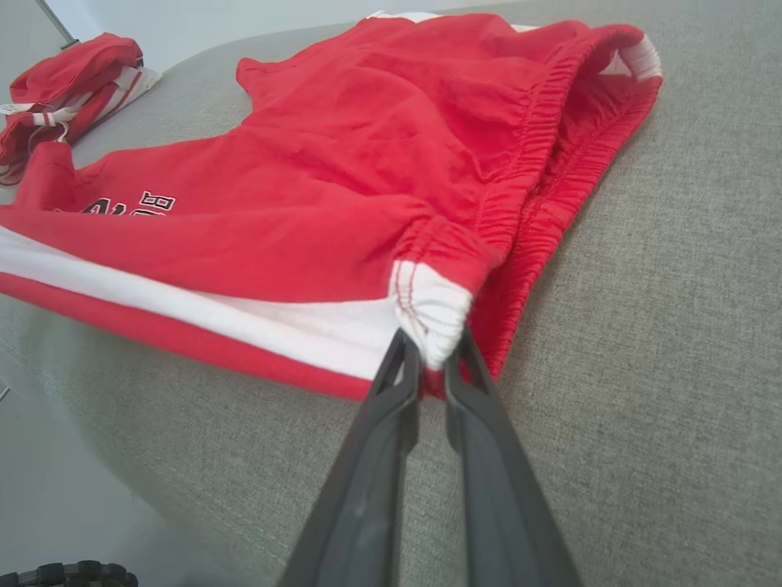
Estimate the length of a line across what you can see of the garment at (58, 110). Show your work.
True size: about 8.2 cm
Opposite edges: (29, 69), (77, 137)
Size in pixels = sqrt((77 - 29)^2 + (137 - 69)^2) = 83 px
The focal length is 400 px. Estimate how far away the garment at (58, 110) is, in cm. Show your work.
Distance from the camera = focal length * true size / size in pixels = 400 * 8.2 / 83 = 39.5 cm
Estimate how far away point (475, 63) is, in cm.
20.2
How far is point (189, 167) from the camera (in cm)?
23.9
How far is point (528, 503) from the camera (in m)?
0.06
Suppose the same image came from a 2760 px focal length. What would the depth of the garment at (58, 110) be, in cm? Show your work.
Distance from the camera = focal length * true size / size in pixels = 2760 * 8.2 / 83 = 272.7 cm
